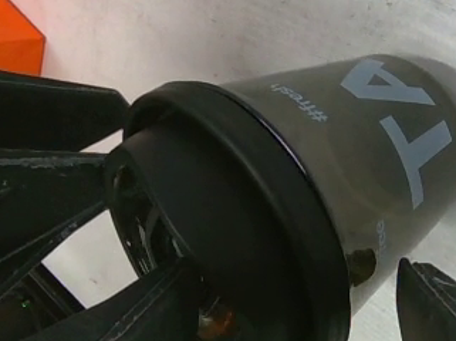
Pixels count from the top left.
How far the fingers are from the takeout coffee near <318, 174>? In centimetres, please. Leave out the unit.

2.6

